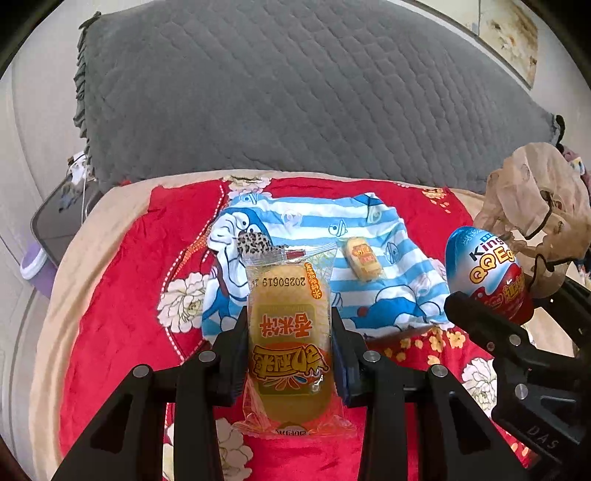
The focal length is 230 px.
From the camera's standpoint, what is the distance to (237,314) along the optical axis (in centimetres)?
29.8

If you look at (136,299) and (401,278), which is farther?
(401,278)

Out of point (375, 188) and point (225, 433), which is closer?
point (225, 433)

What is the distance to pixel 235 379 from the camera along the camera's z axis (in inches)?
2.76

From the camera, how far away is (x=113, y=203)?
1.525 feet

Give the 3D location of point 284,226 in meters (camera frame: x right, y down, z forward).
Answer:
(-0.014, -0.046, 0.407)

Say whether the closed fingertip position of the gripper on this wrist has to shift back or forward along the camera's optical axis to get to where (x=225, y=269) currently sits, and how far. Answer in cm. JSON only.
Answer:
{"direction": "forward", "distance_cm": 17.8}

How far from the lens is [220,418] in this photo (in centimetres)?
21.1

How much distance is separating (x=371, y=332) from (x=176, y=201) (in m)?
0.468

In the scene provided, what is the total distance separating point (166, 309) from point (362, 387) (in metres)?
0.307

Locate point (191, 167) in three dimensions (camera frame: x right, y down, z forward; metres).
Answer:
(-0.285, -0.238, 0.571)

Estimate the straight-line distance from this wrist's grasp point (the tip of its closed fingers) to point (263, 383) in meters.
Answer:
0.051

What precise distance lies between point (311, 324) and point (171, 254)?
1.112 ft

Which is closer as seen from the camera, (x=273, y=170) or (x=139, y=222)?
(x=139, y=222)

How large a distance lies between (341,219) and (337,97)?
1.147 ft

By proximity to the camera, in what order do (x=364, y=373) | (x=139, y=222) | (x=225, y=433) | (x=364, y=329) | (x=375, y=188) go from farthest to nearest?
(x=375, y=188)
(x=139, y=222)
(x=364, y=329)
(x=225, y=433)
(x=364, y=373)

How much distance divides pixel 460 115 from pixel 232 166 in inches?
30.06

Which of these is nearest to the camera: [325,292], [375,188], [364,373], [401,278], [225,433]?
[364,373]

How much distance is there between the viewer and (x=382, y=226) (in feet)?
1.317

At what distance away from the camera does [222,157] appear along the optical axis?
568 mm

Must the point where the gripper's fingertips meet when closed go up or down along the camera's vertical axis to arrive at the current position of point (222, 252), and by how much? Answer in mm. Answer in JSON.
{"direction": "up", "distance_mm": 34}

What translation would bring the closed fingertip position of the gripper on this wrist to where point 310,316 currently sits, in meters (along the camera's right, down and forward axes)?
(0.008, -0.006, -0.031)

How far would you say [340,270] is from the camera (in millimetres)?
371

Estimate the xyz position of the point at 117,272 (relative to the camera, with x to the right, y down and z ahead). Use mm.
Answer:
(-312, 36, 319)

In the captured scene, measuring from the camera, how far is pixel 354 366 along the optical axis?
7.1 centimetres

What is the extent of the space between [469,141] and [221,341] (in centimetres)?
92.2

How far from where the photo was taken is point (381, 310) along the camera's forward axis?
0.320 m
